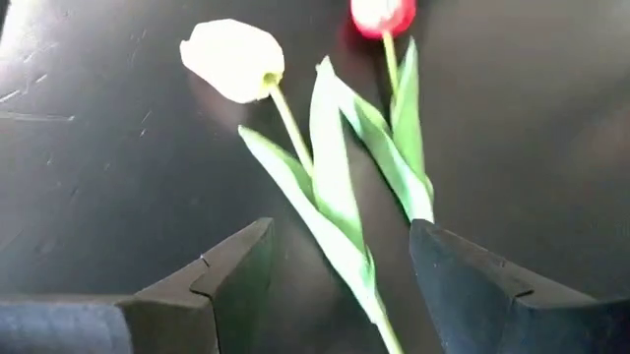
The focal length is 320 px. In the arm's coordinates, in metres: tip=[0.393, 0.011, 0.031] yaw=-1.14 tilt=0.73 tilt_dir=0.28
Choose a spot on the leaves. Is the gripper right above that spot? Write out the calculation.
Leaves: pixel (335, 187)
Going straight down, the gripper lands at: (334, 246)
Gap right in the picture: about -0.001 m
Gap up in the picture: about 0.025 m
Picture right, in the arm's axes = (cos(yaw), sin(yaw)) = (cos(-1.14), sin(-1.14)) = (0.418, -0.909)
Picture up, in the arm's axes = (-sin(yaw), cos(yaw)) = (0.909, 0.418)
Move = gap right * picture right + gap up * picture up = -0.001 * (0.418, -0.909) + 0.025 * (0.909, 0.418) = (0.022, 0.011) m
New position = tip + move = (0.393, 0.011) + (0.022, 0.011) = (0.415, 0.022) m
Length of the move = sqrt(0.022^2 + 0.011^2) = 0.025 m
Lined up (within 0.02 m)? 0.025 >= 0.02, so no
